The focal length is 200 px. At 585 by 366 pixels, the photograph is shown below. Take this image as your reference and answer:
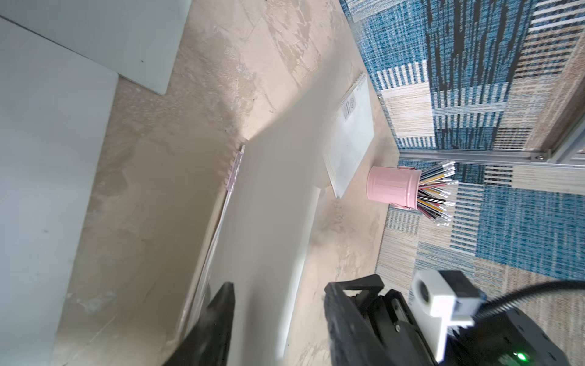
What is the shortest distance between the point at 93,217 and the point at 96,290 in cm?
5.2

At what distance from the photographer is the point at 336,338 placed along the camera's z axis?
84 mm

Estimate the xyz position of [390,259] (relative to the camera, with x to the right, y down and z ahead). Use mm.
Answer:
(387, 277, 736)

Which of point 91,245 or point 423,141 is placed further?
point 423,141

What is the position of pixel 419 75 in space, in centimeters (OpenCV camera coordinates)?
(32.5, -22.9, 48.6)

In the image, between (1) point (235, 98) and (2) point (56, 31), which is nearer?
(2) point (56, 31)

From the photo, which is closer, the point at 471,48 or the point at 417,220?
the point at 471,48

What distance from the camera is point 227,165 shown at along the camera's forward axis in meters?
0.221

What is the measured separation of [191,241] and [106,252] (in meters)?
0.064

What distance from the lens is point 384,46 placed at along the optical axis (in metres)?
0.444

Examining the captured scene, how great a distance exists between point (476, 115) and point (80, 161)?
787mm

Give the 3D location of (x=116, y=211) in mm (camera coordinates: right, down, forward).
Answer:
(-126, 24, 154)

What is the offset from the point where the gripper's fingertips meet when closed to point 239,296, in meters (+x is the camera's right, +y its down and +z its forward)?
(-0.039, 0.048, 0.085)

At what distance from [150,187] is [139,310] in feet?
0.324

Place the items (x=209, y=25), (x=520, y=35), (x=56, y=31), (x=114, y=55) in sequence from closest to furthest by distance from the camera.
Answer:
(x=56, y=31) < (x=114, y=55) < (x=209, y=25) < (x=520, y=35)

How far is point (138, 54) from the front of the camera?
0.497 feet

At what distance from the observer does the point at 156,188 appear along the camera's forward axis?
0.172 metres

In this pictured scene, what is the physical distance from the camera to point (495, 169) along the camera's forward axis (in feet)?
2.137

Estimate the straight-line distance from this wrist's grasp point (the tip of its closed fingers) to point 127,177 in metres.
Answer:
0.144

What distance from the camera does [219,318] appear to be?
0.234ft

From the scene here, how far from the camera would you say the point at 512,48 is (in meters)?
0.378

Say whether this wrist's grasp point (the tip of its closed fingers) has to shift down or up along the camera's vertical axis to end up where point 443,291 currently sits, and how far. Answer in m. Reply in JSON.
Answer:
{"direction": "down", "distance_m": 0.049}

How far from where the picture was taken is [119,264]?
15.9cm

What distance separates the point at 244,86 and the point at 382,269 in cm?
76.9

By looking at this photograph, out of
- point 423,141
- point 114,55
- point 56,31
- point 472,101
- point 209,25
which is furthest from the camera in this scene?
point 423,141

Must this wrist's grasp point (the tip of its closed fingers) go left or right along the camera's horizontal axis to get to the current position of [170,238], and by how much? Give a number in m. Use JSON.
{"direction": "left", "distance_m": 0.102}

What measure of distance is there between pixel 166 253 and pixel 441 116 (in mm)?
728
